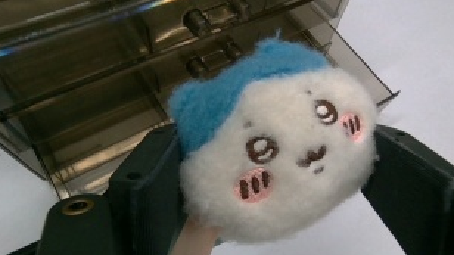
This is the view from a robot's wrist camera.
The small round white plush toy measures 5.8 centimeters across.
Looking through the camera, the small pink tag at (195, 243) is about 8.9 centimeters away.
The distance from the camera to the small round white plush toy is 8.3 centimeters.
